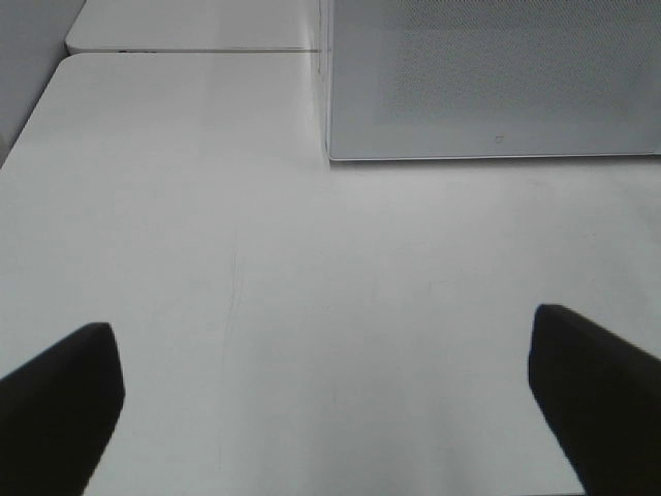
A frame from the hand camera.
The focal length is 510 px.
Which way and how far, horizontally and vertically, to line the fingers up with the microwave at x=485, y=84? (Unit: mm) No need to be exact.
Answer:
148 millimetres to the right / 27 millimetres up.
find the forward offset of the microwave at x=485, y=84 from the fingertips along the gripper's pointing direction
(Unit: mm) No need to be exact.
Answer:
375 millimetres.
